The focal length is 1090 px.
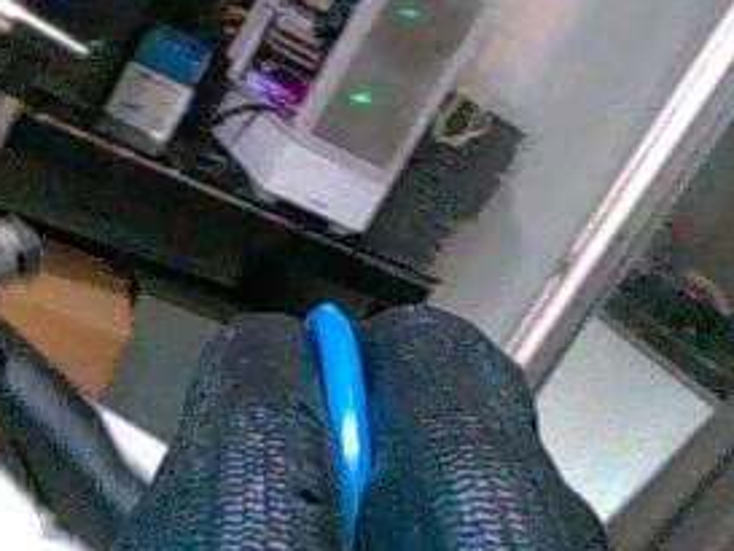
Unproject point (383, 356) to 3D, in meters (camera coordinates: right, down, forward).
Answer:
(0.001, 0.006, 0.085)

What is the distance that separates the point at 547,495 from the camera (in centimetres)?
6.8

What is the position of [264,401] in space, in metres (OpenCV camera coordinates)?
(-0.007, 0.009, 0.075)

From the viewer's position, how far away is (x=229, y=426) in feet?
0.236

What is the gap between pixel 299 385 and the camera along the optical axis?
79 millimetres

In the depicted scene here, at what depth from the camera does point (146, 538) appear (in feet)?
0.211

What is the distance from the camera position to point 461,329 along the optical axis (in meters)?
0.092

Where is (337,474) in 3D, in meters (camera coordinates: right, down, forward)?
(-0.002, 0.013, 0.073)

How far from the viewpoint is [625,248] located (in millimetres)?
1874

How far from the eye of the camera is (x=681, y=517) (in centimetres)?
142.0

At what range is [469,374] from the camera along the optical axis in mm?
82

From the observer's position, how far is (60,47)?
680 mm
